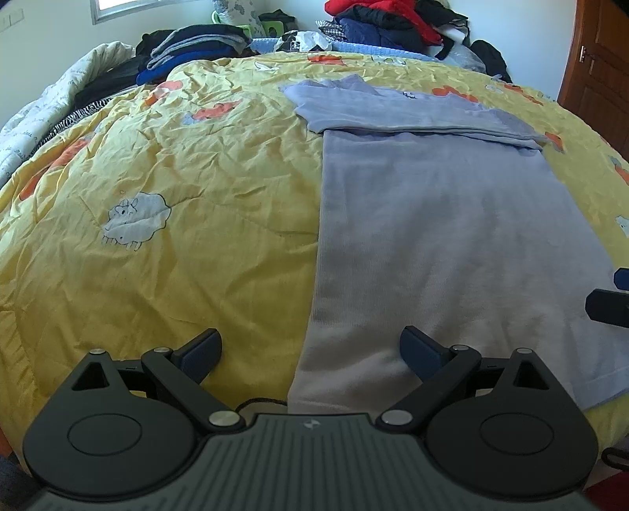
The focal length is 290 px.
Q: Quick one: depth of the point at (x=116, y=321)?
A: 0.151 metres.
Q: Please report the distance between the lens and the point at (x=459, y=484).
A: 0.037 metres.
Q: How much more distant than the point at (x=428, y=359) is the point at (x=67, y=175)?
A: 0.185 metres.
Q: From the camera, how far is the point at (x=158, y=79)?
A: 0.594 metres.
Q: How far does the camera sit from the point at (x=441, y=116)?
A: 0.338 metres.
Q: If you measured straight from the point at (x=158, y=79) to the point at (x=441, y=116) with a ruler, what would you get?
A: 0.698 metres.
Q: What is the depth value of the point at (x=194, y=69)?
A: 0.489 metres.
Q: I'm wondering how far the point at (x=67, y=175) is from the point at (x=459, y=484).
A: 0.475 metres.
